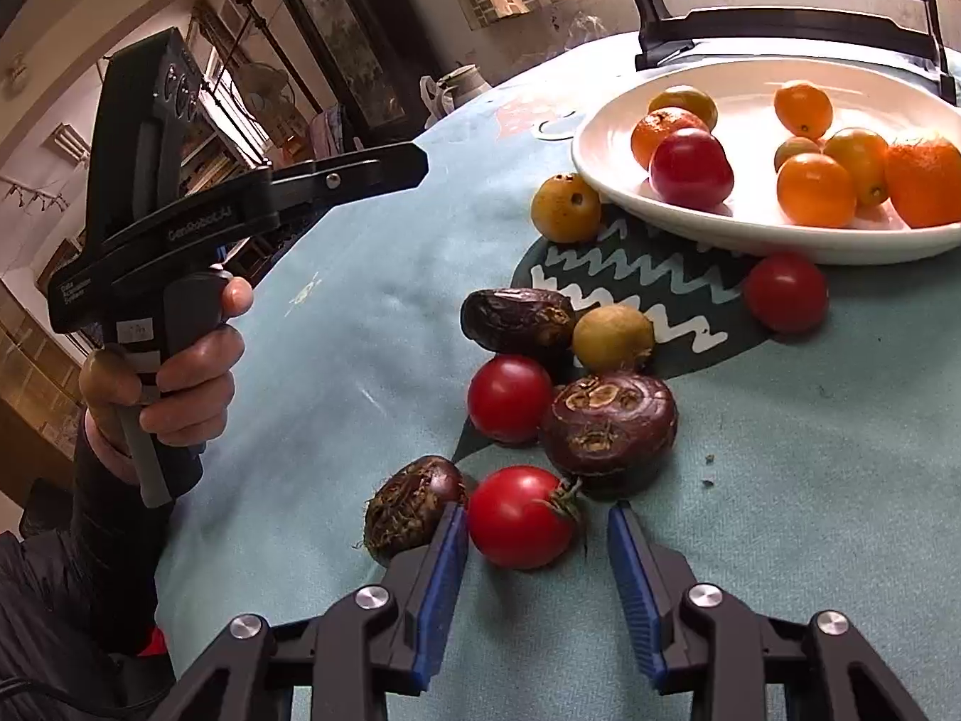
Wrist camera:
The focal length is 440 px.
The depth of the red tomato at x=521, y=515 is 0.112 metres.
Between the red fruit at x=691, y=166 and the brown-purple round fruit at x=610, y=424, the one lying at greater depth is the red fruit.
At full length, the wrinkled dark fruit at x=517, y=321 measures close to 0.042 metres.
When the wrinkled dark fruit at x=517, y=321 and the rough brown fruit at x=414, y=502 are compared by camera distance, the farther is the wrinkled dark fruit.
